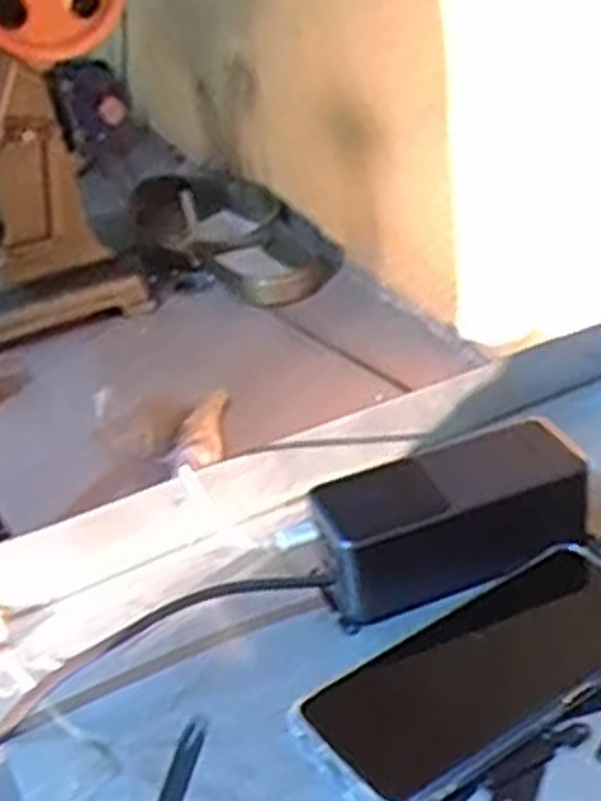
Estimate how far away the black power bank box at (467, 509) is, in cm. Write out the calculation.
Edges: (327, 557), (589, 470)
Physical span ≈ 13.3 cm
Apparent span = √((589 − 327)² + (557 − 470)²) = 276 px
Focal length ≈ 1040 px
Depth = focal length × physical span / apparent span = 1040 × 13.3 / 276 = 50.1 cm
